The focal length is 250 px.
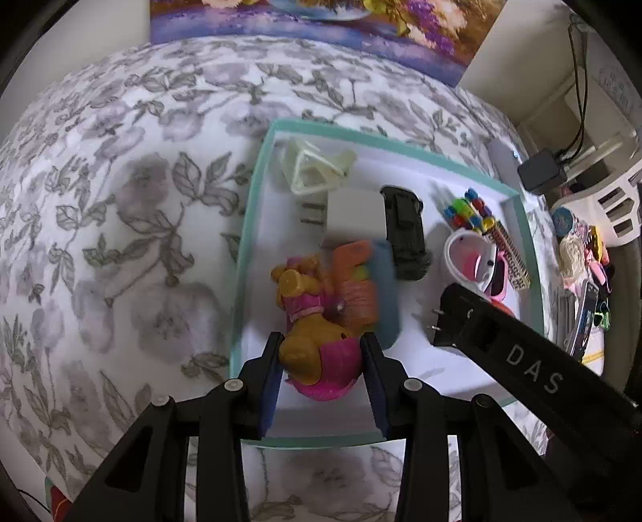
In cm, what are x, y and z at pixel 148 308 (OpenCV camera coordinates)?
(-12.3, 2.3, 14.4)

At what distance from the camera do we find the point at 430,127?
0.250m

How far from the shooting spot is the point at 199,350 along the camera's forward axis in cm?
14.6

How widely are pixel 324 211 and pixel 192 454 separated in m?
0.200

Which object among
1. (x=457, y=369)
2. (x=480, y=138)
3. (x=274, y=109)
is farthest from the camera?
(x=480, y=138)

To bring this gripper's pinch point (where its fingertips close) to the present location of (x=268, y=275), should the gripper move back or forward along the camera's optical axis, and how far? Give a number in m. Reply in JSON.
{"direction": "forward", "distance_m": 0.035}

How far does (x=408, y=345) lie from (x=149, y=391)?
0.195 m

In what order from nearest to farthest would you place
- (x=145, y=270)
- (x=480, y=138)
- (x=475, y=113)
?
(x=145, y=270) → (x=480, y=138) → (x=475, y=113)

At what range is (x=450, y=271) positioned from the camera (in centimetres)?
17.0

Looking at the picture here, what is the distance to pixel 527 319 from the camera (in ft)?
0.661

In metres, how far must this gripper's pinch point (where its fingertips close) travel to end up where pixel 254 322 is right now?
0.050

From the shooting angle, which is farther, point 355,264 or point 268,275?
point 268,275

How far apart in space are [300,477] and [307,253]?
16.7 cm

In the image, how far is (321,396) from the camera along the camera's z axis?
10.4 cm

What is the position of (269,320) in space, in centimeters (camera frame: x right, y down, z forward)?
(-3.3, 2.9, 15.9)

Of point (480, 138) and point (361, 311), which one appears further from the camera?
point (480, 138)

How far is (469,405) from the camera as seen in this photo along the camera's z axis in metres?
0.066

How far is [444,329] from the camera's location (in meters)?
0.168

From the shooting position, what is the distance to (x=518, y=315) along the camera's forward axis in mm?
207

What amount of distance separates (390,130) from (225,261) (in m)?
0.218

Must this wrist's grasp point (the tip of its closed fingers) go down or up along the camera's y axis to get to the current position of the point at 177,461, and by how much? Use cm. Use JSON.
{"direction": "down", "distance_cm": 2.0}

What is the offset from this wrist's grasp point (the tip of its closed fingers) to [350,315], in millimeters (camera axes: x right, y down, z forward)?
(16, -14, -3)

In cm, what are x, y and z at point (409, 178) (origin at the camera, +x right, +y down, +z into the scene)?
(8.5, -9.3, 21.2)

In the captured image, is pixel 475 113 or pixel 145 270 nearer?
pixel 145 270

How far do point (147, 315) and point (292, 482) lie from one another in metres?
0.160

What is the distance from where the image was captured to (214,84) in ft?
0.663

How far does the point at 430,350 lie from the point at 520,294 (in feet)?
0.497
